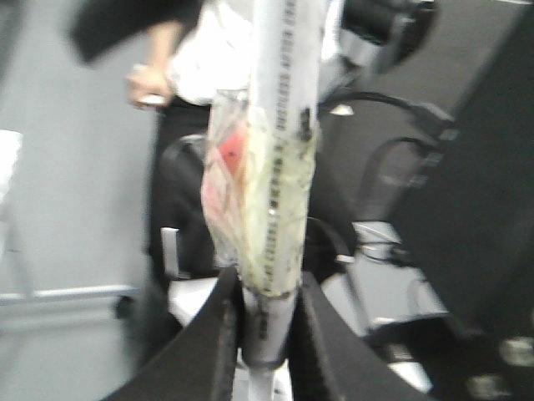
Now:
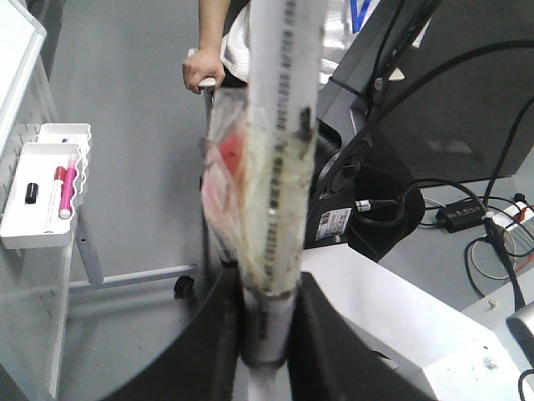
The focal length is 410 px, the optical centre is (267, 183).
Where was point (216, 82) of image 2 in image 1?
[162, 100]
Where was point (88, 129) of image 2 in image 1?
[15, 142]
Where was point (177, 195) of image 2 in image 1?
[128, 210]
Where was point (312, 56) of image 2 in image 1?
moved
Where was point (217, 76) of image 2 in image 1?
[162, 94]
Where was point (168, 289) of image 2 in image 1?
[107, 308]
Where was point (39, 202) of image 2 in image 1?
out of view
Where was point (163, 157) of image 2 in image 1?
[118, 170]
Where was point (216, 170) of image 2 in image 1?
moved
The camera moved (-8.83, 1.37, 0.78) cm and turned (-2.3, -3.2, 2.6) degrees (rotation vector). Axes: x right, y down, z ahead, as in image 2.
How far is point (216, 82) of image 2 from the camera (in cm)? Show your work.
In image 1: (162, 100)
Lens distortion: small
Corrected for the turn = (162, 100) rotated by (2.3, 3.2, -2.6) degrees = (181, 88)
Parallax in x = 181 - 216 = -35 px
Pixels from centre = 181 - 267 = -86 px
Depth = (focal length * move right - pixels from centre * move ahead) / parallax = (410 * (-8.83) - (-86) * 0.78) / (-35) = (-3620.3 - (-67.08)) / (-35) = -3553.22 / (-35) = 101.5 cm
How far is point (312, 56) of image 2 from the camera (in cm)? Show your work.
In image 1: it moved, so can't triangulate
Depth ≈ 7.3 cm
